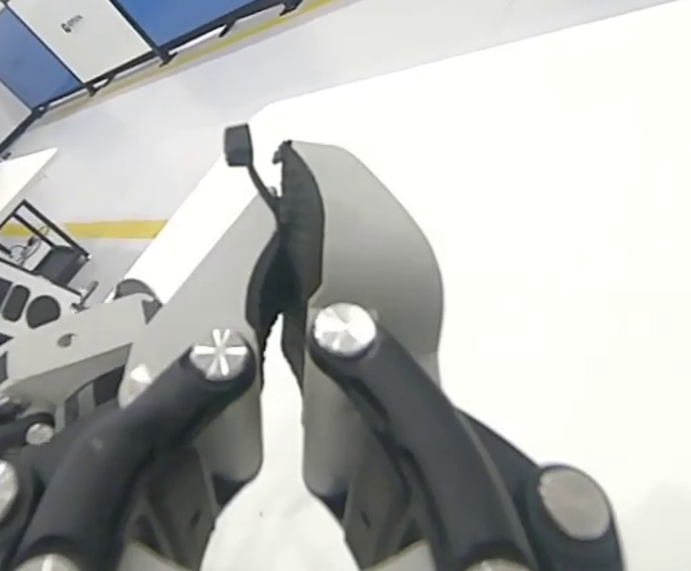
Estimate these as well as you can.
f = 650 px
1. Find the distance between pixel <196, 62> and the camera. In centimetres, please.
About 339.5 cm.
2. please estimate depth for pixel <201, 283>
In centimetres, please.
About 9.8 cm.
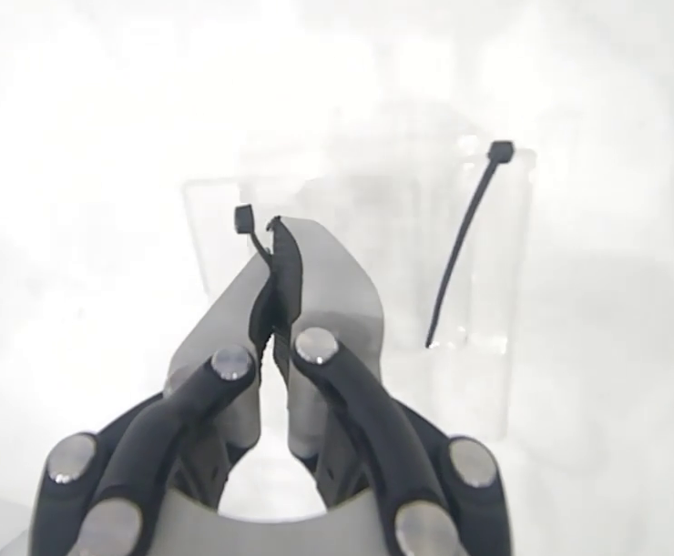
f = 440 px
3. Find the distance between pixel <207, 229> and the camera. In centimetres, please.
About 16.1 cm.
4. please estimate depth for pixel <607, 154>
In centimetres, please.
About 14.0 cm.
